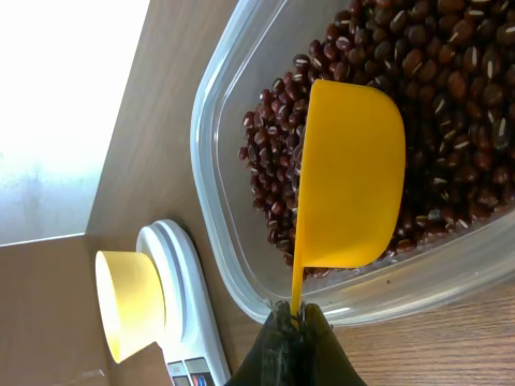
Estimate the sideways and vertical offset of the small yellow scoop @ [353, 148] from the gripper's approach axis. Right by 1.6 cm, then up by 3.8 cm.
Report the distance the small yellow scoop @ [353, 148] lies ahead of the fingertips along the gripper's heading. Approximately 3.4 cm.
